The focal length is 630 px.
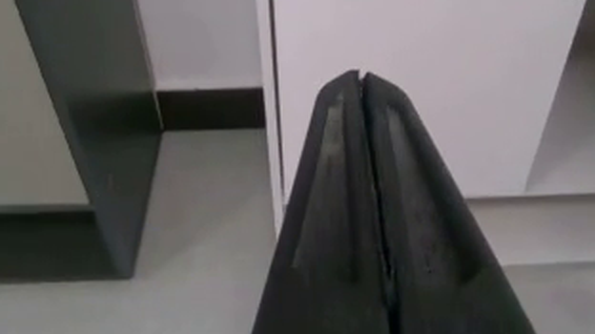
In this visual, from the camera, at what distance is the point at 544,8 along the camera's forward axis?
456mm

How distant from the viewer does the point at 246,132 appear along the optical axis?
0.86 m

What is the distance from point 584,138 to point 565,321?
0.19 m

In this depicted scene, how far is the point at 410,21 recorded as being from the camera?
469 millimetres

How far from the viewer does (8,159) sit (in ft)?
1.87

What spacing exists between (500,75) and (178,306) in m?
0.41

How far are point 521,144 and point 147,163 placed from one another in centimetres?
45.1

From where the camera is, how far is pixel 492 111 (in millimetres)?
532

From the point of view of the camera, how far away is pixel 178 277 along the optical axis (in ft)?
2.32

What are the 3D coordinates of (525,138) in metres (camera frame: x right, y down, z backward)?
(0.205, -0.026, -0.553)

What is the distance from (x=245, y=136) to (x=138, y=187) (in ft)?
0.56

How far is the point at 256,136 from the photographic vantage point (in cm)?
85.1

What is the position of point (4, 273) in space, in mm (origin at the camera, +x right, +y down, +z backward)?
(-323, 117, -704)

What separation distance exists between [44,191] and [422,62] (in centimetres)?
37.4

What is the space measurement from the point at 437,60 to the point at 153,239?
0.41 meters

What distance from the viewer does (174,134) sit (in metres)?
0.86

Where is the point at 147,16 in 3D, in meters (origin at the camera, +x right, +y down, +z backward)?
(-0.182, -0.183, -0.752)

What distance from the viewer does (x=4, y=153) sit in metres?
0.56
